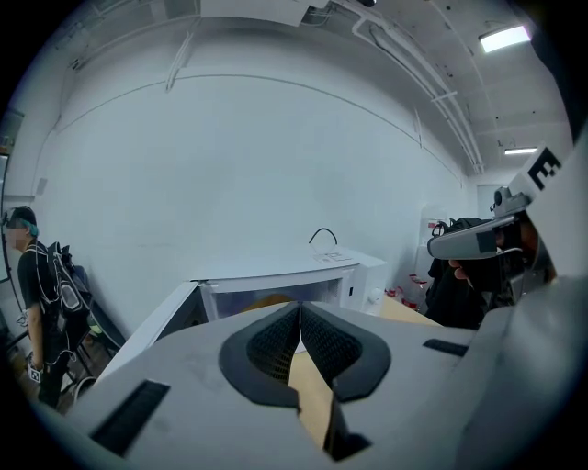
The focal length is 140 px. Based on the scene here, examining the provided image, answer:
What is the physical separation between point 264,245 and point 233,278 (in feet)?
1.83

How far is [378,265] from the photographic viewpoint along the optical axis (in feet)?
0.96

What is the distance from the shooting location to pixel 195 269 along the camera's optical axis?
2.171 feet

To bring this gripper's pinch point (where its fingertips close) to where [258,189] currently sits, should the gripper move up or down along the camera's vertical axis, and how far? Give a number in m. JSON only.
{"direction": "up", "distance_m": 0.302}

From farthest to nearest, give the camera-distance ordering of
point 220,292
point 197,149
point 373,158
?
point 373,158
point 197,149
point 220,292

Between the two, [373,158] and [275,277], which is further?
[373,158]

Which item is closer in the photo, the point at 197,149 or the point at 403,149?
the point at 197,149

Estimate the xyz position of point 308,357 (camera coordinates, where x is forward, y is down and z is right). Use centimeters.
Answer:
(28.3, 31.3, 3.2)

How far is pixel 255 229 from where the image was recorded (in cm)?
75.0

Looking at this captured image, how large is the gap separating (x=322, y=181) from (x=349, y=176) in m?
0.23

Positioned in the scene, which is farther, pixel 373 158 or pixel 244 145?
pixel 373 158

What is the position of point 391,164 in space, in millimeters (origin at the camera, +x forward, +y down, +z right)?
(1041, -640, 877)

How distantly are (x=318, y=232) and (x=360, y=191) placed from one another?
0.46 m

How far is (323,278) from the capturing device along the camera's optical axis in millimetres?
280

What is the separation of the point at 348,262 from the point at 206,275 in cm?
29.9

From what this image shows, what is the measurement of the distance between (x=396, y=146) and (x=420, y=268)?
1313 millimetres

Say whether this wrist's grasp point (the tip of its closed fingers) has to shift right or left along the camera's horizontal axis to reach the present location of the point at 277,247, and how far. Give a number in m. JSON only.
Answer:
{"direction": "left", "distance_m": 0.117}

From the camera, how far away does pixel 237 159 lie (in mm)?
668

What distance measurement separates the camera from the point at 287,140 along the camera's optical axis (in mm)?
743

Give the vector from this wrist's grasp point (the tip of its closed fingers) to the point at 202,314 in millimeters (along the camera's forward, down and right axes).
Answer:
(78, 80, -164)

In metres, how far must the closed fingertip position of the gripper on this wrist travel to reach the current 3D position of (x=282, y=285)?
0.15

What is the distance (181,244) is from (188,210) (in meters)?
0.19

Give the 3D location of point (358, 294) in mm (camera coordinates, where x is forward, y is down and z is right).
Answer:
(299, 142, 150)

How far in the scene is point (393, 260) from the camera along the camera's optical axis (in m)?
1.17

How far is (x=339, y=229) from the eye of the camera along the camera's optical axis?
92.7cm

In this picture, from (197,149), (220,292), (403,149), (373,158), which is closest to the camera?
(220,292)

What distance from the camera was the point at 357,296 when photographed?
0.30 meters
